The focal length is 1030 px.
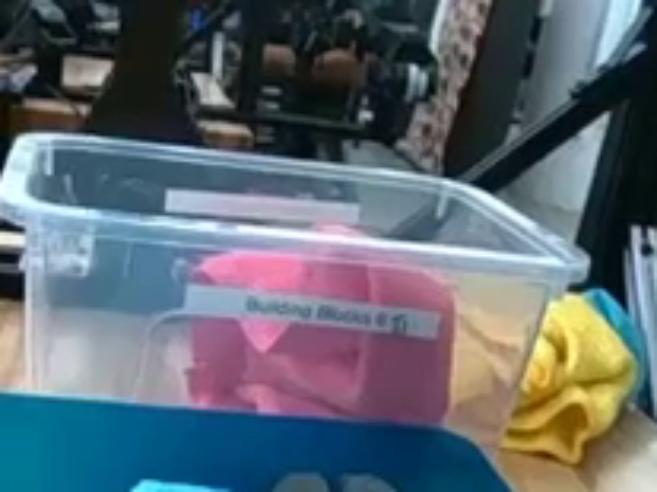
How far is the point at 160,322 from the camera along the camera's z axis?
436mm

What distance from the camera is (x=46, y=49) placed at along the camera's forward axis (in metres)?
2.118

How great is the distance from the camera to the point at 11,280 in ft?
2.463

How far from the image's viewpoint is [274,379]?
451mm

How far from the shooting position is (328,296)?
0.441 m

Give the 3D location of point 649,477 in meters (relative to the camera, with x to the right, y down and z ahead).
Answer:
(0.191, 0.140, 0.622)

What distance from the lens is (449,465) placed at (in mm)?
427

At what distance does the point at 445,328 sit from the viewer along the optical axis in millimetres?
455

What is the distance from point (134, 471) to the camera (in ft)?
1.370

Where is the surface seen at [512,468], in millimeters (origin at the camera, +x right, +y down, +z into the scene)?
(107, 131, 604)

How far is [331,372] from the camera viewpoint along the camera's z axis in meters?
0.453

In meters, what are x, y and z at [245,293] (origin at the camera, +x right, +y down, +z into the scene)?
(-0.036, 0.021, 0.437)
